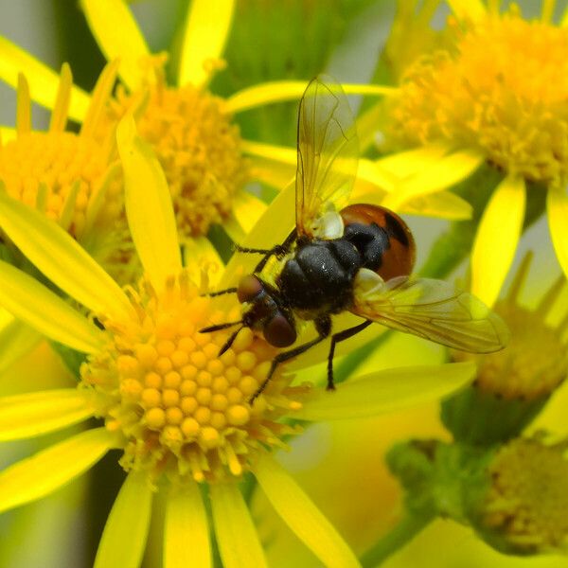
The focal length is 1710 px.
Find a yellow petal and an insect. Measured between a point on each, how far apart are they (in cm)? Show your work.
Yellow petal: pixel (386, 392), depth ~ 5.9 cm
Insect: pixel (348, 258), depth ~ 6.1 cm
Offset in the image plane ~ 0.5 cm
Depth offset = 6.1 - 5.9 = 0.2 cm
Distance = sqrt(offset in the image plane**2 + depth offset**2) = sqrt(0.5**2 + 0.2**2) = 0.5 cm
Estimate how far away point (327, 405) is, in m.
0.060
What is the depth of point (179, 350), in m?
0.058
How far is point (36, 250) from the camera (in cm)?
5.7
